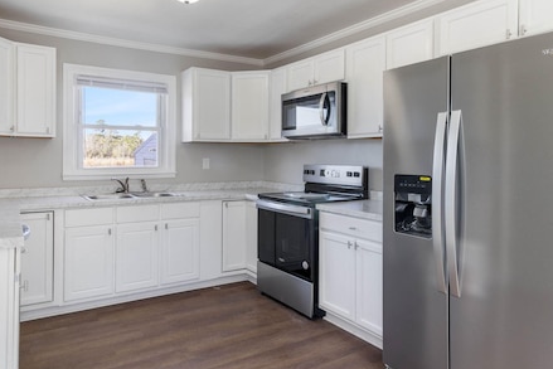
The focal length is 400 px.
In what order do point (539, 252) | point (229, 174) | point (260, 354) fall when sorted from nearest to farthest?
point (539, 252), point (260, 354), point (229, 174)

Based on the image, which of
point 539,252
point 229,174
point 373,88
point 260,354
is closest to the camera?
point 539,252

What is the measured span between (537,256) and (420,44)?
5.29 ft

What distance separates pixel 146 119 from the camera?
4062 millimetres

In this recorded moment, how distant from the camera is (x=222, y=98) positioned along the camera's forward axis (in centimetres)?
413

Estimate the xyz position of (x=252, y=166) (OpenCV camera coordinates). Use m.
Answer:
(-0.30, -0.21, 4.80)

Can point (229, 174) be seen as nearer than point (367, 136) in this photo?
No

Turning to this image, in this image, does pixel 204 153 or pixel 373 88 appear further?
pixel 204 153

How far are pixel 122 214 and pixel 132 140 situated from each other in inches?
38.5

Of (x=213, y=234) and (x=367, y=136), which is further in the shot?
(x=213, y=234)

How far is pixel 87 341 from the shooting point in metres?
2.68

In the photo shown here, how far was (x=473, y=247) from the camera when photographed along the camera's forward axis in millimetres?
1916

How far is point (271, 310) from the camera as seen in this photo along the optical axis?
3364 mm

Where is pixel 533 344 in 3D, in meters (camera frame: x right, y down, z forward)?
(1.04, 0.65, 1.75)

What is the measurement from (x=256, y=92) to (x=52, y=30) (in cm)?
199

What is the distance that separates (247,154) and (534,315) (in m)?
3.43

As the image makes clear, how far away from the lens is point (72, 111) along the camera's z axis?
3.61 meters

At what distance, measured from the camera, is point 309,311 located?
3176 mm

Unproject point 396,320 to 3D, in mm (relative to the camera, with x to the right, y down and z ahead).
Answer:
(651, 751, 2289)

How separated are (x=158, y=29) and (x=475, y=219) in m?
3.02

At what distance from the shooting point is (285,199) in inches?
134

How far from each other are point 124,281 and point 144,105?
70.4 inches

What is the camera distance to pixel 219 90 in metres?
4.12
